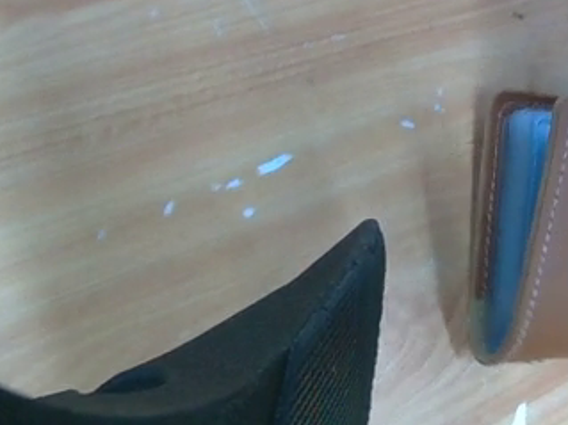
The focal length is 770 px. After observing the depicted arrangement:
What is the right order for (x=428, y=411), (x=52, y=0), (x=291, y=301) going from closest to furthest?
(x=291, y=301) < (x=52, y=0) < (x=428, y=411)

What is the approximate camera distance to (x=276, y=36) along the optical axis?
0.645ft

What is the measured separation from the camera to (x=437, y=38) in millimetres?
210

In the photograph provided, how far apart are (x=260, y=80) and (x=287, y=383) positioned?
0.12 m

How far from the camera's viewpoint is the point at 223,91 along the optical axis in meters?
0.19

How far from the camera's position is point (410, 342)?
204 mm

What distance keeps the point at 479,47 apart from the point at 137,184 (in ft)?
0.33

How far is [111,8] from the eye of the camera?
0.610 ft

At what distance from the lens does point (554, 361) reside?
217 millimetres

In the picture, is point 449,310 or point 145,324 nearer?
point 145,324

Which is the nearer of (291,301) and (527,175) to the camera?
(291,301)

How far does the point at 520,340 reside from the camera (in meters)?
0.19

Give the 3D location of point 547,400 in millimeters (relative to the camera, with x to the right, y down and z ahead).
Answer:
(76, 55, 216)

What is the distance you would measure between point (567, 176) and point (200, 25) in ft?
0.31

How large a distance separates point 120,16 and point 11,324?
7.0 centimetres

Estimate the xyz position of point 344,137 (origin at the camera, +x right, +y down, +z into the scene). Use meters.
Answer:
(0.016, -0.019, 0.201)

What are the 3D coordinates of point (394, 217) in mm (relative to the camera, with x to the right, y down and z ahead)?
(29, 2, 204)

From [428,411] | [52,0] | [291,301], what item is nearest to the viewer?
[291,301]

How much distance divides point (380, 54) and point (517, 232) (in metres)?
0.06

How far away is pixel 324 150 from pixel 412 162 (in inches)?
0.98

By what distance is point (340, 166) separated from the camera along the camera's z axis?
200 mm

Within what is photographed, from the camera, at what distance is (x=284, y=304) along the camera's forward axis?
109 millimetres

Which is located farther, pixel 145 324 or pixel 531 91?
pixel 531 91
